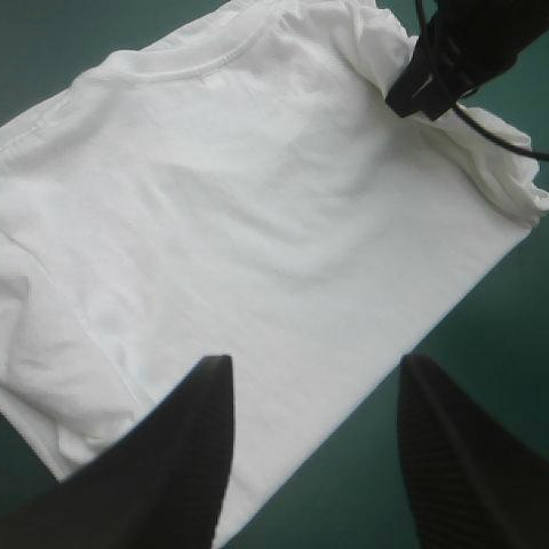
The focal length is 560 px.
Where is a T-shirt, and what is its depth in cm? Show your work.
Position in the image: (222, 193)
Edges: (13, 424), (411, 38)
Size in pixels = √((411 − 13)² + (424 − 38)²) = 554 px
Actual size ≈ 40.8 cm
Depth = focal length × actual size / size in pixels = 560 × 40.8 / 554 = 41.2 cm
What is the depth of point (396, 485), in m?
0.384
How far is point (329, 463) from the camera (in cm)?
37.7
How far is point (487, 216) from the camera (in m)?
0.477
